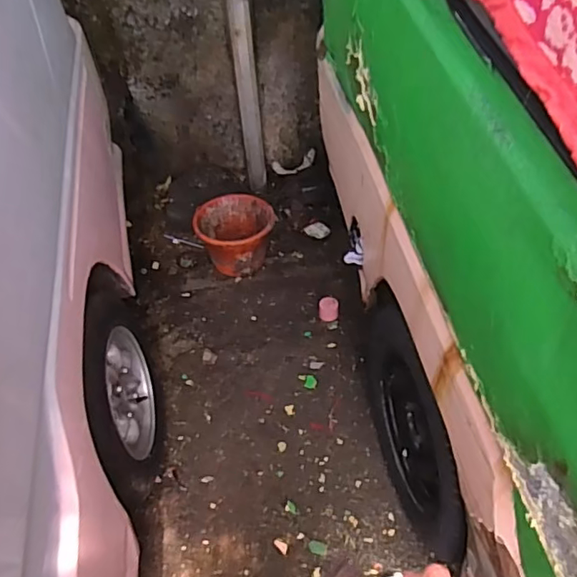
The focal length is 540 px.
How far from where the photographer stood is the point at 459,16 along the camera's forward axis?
2.113ft

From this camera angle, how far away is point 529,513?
0.655 m

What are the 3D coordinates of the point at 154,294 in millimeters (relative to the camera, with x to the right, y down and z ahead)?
(-474, 24, 1895)

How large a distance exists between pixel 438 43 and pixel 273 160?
1.508 metres

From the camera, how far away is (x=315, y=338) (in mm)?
1731

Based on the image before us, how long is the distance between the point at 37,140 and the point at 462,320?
0.811 m

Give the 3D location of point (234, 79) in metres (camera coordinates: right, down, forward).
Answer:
(-0.183, -0.706, 1.856)

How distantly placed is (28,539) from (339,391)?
3.357 ft

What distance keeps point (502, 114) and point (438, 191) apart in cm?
17.7

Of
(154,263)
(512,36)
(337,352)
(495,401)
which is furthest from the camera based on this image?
(154,263)

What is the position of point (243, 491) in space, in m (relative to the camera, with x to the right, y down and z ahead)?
(-0.120, 0.542, 1.418)

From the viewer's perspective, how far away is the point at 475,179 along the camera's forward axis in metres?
0.654

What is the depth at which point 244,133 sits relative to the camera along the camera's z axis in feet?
6.475

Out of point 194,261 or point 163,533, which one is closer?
point 163,533

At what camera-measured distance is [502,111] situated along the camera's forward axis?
59.1 centimetres

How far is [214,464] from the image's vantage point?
4.822ft

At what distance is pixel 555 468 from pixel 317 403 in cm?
102.1

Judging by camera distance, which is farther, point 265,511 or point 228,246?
point 228,246

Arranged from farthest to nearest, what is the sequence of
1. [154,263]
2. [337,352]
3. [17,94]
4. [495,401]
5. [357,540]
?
[154,263] > [337,352] > [357,540] > [17,94] > [495,401]

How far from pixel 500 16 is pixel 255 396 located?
1.215m

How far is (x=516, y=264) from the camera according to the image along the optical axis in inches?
23.69

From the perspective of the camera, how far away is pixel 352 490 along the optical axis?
1.411m

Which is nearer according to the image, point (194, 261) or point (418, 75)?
point (418, 75)
